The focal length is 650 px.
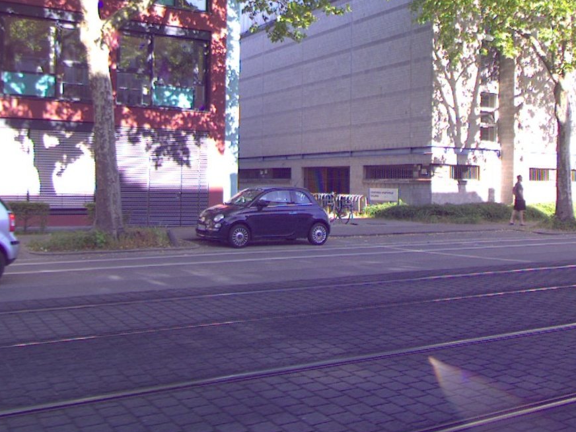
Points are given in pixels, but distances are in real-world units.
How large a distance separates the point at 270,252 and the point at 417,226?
28.5 feet

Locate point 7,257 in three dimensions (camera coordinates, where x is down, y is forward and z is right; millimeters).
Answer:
(584, 9425, -4095)

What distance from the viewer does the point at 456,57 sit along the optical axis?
27.7 m

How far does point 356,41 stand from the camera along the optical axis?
30.8m

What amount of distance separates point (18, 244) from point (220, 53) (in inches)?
529

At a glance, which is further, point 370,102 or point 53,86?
point 370,102

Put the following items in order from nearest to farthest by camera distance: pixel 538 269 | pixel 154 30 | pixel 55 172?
1. pixel 538 269
2. pixel 55 172
3. pixel 154 30

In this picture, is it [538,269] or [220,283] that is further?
[538,269]

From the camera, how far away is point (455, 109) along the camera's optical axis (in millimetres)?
27717

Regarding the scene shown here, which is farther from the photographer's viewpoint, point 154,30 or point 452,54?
point 452,54

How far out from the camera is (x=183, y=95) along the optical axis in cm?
2133

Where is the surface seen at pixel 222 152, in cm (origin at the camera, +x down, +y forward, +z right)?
(-224, 2348, -240)

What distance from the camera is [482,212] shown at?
26.7 meters

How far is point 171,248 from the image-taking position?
1483 cm

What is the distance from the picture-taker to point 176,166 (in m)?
21.1

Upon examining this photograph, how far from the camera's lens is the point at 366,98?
30.2 m

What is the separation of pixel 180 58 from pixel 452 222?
12.5 metres

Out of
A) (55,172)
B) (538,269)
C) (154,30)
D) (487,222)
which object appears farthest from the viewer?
(487,222)

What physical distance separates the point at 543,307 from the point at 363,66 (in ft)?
79.7

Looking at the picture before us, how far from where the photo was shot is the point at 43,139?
62.0 feet

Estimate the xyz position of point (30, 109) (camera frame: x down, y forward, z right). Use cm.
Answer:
(-298, 1855, -750)

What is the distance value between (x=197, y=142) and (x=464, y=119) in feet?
41.0

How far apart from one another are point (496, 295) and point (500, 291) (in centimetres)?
29
